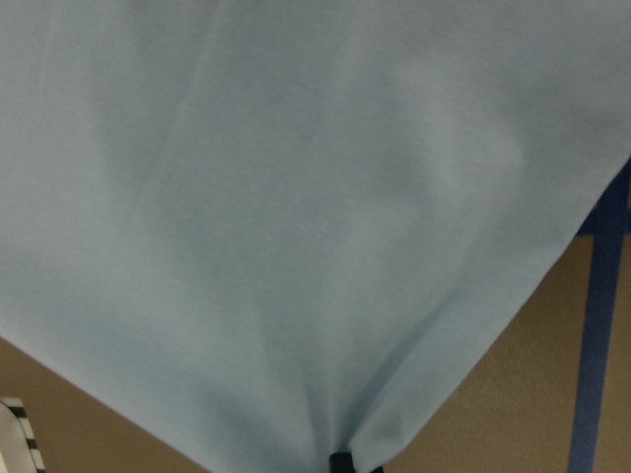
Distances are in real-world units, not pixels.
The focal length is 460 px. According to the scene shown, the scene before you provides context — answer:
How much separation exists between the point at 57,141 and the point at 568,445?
24.7 centimetres

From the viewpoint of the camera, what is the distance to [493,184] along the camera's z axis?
0.518 ft

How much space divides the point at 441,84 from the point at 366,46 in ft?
0.097

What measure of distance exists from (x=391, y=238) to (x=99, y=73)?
13.1cm

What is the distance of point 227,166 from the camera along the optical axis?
0.600 ft

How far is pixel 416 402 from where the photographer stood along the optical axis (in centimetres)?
17.3

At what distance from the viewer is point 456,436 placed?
7.65 inches

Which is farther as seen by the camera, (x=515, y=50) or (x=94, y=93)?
(x=94, y=93)

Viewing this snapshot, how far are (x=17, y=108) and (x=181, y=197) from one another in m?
0.077

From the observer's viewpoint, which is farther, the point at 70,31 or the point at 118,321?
the point at 118,321

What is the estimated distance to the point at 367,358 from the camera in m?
0.176

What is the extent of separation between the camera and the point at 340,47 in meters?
0.163

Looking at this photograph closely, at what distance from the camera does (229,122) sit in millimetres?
179

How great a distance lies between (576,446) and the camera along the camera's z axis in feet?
0.615

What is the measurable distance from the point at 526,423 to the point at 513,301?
2.35 inches

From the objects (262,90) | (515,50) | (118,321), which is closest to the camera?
(515,50)

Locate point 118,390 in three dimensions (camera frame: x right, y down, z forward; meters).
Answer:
(-0.089, 0.070, 0.206)

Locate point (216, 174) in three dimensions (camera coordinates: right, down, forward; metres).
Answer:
(-0.041, -0.024, 0.185)

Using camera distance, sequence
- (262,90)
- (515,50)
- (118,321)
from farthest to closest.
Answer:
(118,321)
(262,90)
(515,50)

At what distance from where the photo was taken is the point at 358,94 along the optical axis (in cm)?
16.5

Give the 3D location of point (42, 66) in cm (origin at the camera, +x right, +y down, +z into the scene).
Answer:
(-10.9, -6.7, 18.0)

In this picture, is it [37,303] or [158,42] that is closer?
[158,42]

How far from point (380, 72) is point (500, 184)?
0.058 metres
